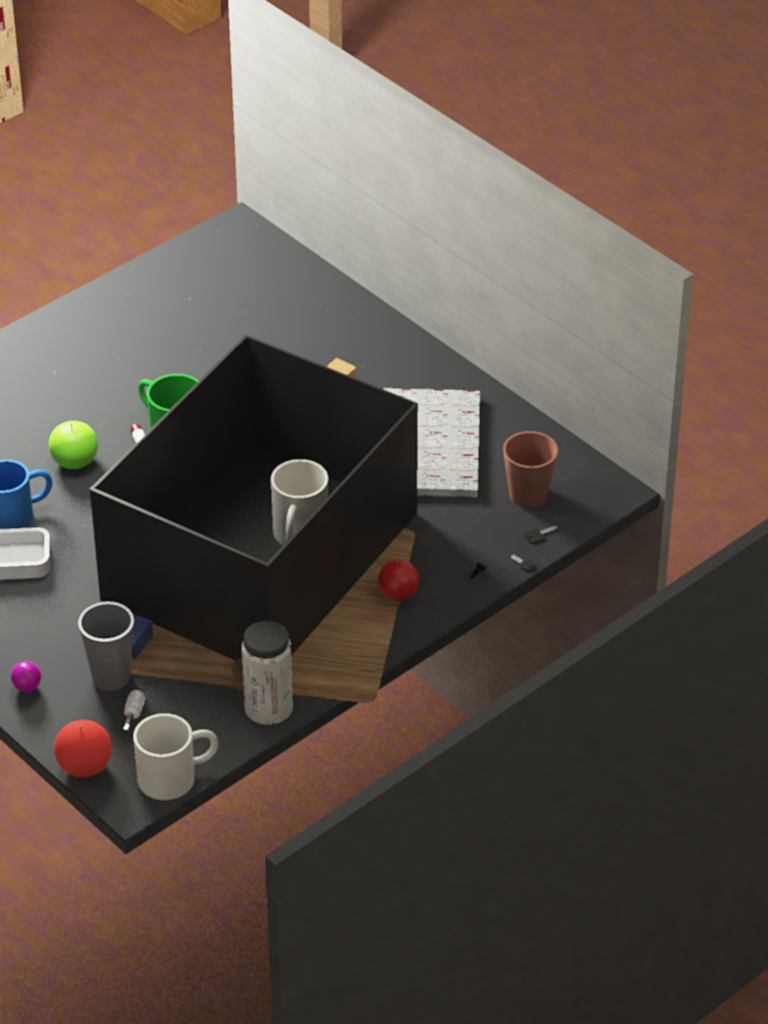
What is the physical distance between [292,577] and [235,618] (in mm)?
104

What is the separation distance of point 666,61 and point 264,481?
2589 millimetres

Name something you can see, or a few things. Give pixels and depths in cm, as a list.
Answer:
- screwdriver (133, 708): 413.5 cm
- cup (529, 467): 439.5 cm

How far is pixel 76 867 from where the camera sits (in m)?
5.008

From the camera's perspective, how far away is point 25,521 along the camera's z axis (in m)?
4.425

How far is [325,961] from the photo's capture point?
3.833 metres

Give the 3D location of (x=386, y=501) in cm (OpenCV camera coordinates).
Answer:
(0.4, -1.5, 433.6)

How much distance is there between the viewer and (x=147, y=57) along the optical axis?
6769mm

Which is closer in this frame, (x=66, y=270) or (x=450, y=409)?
(x=450, y=409)

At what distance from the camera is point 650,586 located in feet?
15.176

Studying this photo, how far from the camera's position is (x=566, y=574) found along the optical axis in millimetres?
4795

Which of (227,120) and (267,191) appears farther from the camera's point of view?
(227,120)

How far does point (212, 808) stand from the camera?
5105mm

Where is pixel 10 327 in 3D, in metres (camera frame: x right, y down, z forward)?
(-0.603, -0.298, 4.781)

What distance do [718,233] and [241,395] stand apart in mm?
2077

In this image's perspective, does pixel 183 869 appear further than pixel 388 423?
Yes

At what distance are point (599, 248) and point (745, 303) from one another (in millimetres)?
1851

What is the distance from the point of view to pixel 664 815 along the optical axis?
4.292 meters
